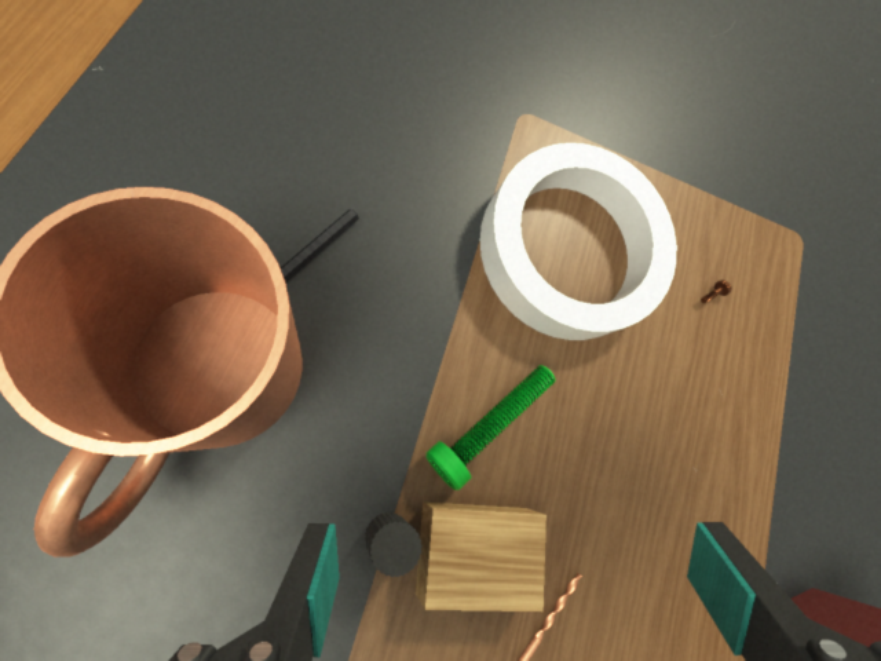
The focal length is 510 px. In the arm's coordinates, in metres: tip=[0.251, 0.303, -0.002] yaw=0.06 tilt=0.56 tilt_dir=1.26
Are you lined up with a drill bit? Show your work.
Drill bit: at (548, 620)
Going straight down, the gripper lands at: (456, 516)
Gap right in the picture ~ 0.050 m
Gap up in the picture ~ -0.051 m
Picture right, in the arm's axes = (cos(yaw), sin(yaw)) = (cos(0.06), sin(0.06)) = (0.998, 0.060)
Picture up, in the arm's axes = (-sin(yaw), cos(yaw)) = (-0.060, 0.998)
Move = gap right * picture right + gap up * picture up = 0.050 * (0.998, 0.060) + (-0.051) * (-0.060, 0.998) = (0.053, -0.048) m
New position = tip + move = (0.251, 0.303) + (0.053, -0.048) = (0.304, 0.255) m
Distance to move = sqrt(0.053**2 + (-0.048)**2) = 0.072 m
Lined up (within 0.02 m)? 0.072 >= 0.02, so no
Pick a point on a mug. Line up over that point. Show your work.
Mug: at (141, 344)
Going straight down, the gripper lands at: (456, 516)
Gap right in the picture ~ -0.138 m
Gap up in the picture ~ 0.073 m
Picture right, in the arm's axes = (cos(yaw), sin(yaw)) = (cos(0.06), sin(0.06)) = (0.998, 0.060)
Picture up, in the arm's axes = (-sin(yaw), cos(yaw)) = (-0.060, 0.998)
Move = gap right * picture right + gap up * picture up = -0.138 * (0.998, 0.060) + 0.073 * (-0.060, 0.998) = (-0.142, 0.065) m
New position = tip + move = (0.251, 0.303) + (-0.142, 0.065) = (0.109, 0.368) m
Distance to move = sqrt((-0.142)**2 + 0.065**2) = 0.156 m
Lined up to begin with (within 0.02 m)? 0.156 >= 0.02, so no
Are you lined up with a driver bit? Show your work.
Driver bit: at (318, 244)
Going straight down, the gripper lands at: (456, 516)
Gap right in the picture ~ -0.065 m
Gap up in the picture ~ 0.126 m
Picture right, in the arm's axes = (cos(yaw), sin(yaw)) = (cos(0.06), sin(0.06)) = (0.998, 0.060)
Picture up, in the arm's axes = (-sin(yaw), cos(yaw)) = (-0.060, 0.998)
Move = gap right * picture right + gap up * picture up = -0.065 * (0.998, 0.060) + 0.126 * (-0.060, 0.998) = (-0.072, 0.122) m
New position = tip + move = (0.251, 0.303) + (-0.072, 0.122) = (0.179, 0.425) m
Distance to move = sqrt((-0.072)**2 + 0.122**2) = 0.142 m
Lined up (within 0.02 m)? 0.142 >= 0.02, so no
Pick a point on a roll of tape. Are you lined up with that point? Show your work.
Roll of tape: at (631, 218)
Going straight down, the gripper lands at: (456, 516)
Gap right in the picture ~ 0.106 m
Gap up in the picture ~ 0.154 m
Picture right, in the arm's axes = (cos(yaw), sin(yaw)) = (cos(0.06), sin(0.06)) = (0.998, 0.060)
Picture up, in the arm's axes = (-sin(yaw), cos(yaw)) = (-0.060, 0.998)
Move = gap right * picture right + gap up * picture up = 0.106 * (0.998, 0.060) + 0.154 * (-0.060, 0.998) = (0.097, 0.160) m
New position = tip + move = (0.251, 0.303) + (0.097, 0.160) = (0.348, 0.463) m
Distance to move = sqrt(0.097**2 + 0.160**2) = 0.187 m
Lined up (within 0.02 m)? 0.187 >= 0.02, so no
